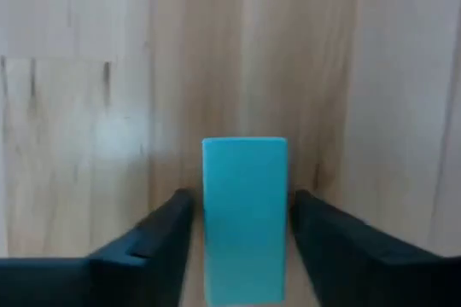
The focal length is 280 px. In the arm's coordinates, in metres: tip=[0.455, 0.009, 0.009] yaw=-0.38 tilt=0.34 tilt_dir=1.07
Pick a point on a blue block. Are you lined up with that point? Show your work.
Blue block: pixel (245, 212)
Spot straight below the gripper: (240, 203)
Error right in the picture: about -0.001 m
Error up in the picture: about 0.001 m
Picture right, in the arm's axes = (cos(yaw), sin(yaw)) = (cos(-0.38), sin(-0.38)) = (0.929, -0.371)
Picture up, in the arm's axes = (-sin(yaw), cos(yaw)) = (0.371, 0.929)
Move = error right * picture right + error up * picture up = -0.001 * (0.929, -0.371) + 0.001 * (0.371, 0.929) = (-0.001, 0.001) m
Target = tip + move = (0.455, 0.009) + (-0.001, 0.001) = (0.454, 0.010) m
Length of the move = sqrt((-0.001)^2 + 0.001^2) = 0.001 m
Lined up (within 0.02 m)? 0.001 < 0.02, so yes
